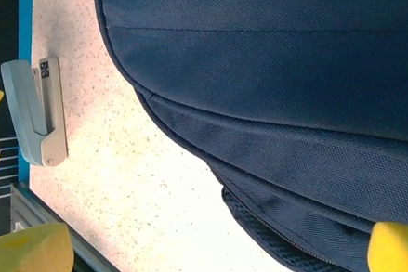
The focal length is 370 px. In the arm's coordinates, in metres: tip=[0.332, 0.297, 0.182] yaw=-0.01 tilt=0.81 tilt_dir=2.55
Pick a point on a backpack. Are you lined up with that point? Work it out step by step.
Backpack: pixel (306, 111)
Going straight down, the gripper lands at: (323, 189)
Error right in the image: about 0.001 m
Error up in the image: about 0.031 m
Image right, in the arm's axes = (cos(yaw), sin(yaw)) = (cos(-0.01), sin(-0.01)) = (1.000, -0.010)
Image up, in the arm's axes = (-sin(yaw), cos(yaw)) = (0.010, 1.000)
Move = error right * image right + error up * image up = 0.001 * (1.000, -0.010) + 0.031 * (0.010, 1.000) = (0.001, 0.031) m
Goal = tip + move = (0.332, 0.297) + (0.001, 0.031) = (0.333, 0.328) m
Distance to move = sqrt(0.001^2 + 0.031^2) = 0.031 m
Lined up (within 0.02 m)? 0.031 >= 0.02, so no
